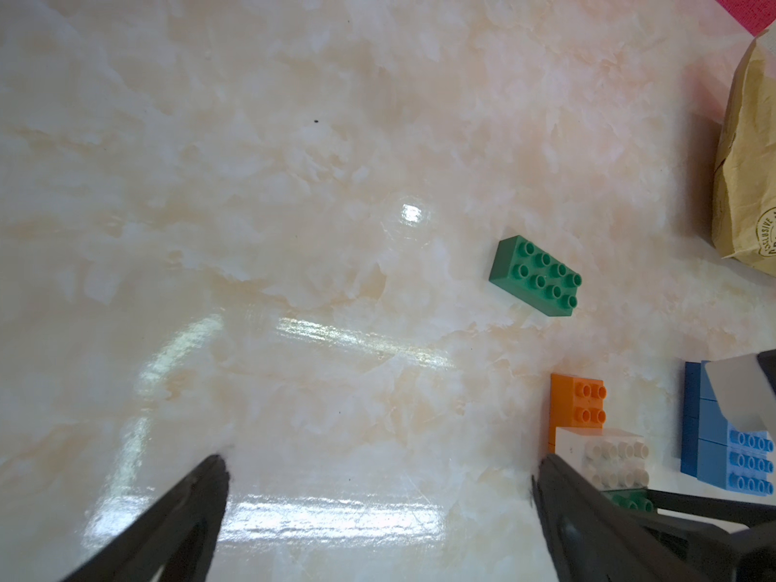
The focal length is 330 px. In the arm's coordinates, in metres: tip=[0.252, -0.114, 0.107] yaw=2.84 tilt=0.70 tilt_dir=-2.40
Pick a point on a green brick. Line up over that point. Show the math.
Green brick: pixel (528, 273)
Where the gripper would land: (319, 401)
Offset right in the picture ≈ 0.137 m
Offset up in the picture ≈ 0.072 m
Picture right, in the arm's axes = (cos(yaw), sin(yaw)) = (cos(2.84), sin(2.84)) = (-0.955, 0.297)
Picture up, in the arm's axes = (-sin(yaw), cos(yaw)) = (-0.297, -0.955)
Move = offset right · picture right + offset up · picture up = 0.137 · (-0.955, 0.297) + 0.072 · (-0.297, -0.955) = (-0.152, -0.028) m
Target = tip + move = (0.252, -0.114) + (-0.152, -0.028) = (0.100, -0.142) m
Length of the move = √((-0.152)² + (-0.028)²) = 0.155 m
Lined up before the move (within 0.02 m)? 0.155 ≥ 0.02, so no
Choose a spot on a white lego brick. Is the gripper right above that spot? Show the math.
White lego brick: pixel (606, 453)
Where the gripper would land: (319, 401)
Offset right in the picture ≈ 0.179 m
Offset up in the picture ≈ -0.039 m
Picture right, in the arm's axes = (cos(yaw), sin(yaw)) = (cos(2.84), sin(2.84)) = (-0.955, 0.297)
Picture up, in the arm's axes = (-sin(yaw), cos(yaw)) = (-0.297, -0.955)
Move = offset right · picture right + offset up · picture up = 0.179 · (-0.955, 0.297) + (-0.039) · (-0.297, -0.955) = (-0.159, 0.090) m
Target = tip + move = (0.252, -0.114) + (-0.159, 0.090) = (0.093, -0.024) m
Length of the move = √((-0.159)² + 0.090²) = 0.183 m
Lined up (within 0.02 m)? 0.183 ≥ 0.02, so no
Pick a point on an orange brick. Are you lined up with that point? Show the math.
Orange brick: pixel (576, 395)
Where the gripper would land: (319, 401)
Offset right in the picture ≈ 0.180 m
Offset up in the picture ≈ -0.008 m
Picture right, in the arm's axes = (cos(yaw), sin(yaw)) = (cos(2.84), sin(2.84)) = (-0.955, 0.297)
Picture up, in the arm's axes = (-sin(yaw), cos(yaw)) = (-0.297, -0.955)
Move = offset right · picture right + offset up · picture up = 0.180 · (-0.955, 0.297) + (-0.008) · (-0.297, -0.955) = (-0.170, 0.061) m
Target = tip + move = (0.252, -0.114) + (-0.170, 0.061) = (0.082, -0.053) m
Length of the move = √((-0.170)² + 0.061²) = 0.181 m
Lined up (within 0.02 m)? 0.181 ≥ 0.02, so no
